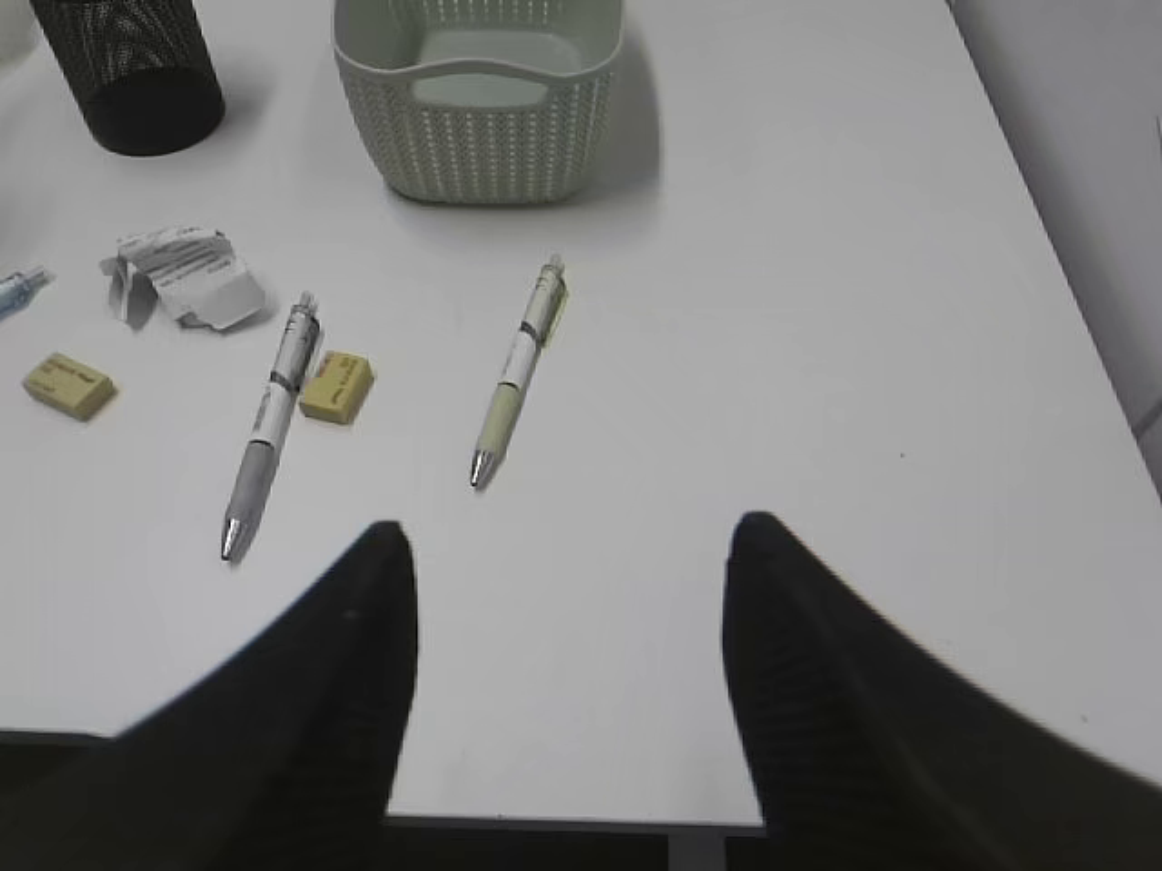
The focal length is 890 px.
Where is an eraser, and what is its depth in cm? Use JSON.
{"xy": [66, 385], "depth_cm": 39.9}
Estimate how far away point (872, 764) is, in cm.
7.1
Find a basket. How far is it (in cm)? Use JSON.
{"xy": [478, 98], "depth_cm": 45.9}
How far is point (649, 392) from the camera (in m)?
0.422
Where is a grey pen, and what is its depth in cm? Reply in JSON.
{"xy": [300, 336], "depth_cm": 42.4}
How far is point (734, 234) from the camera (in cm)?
49.0
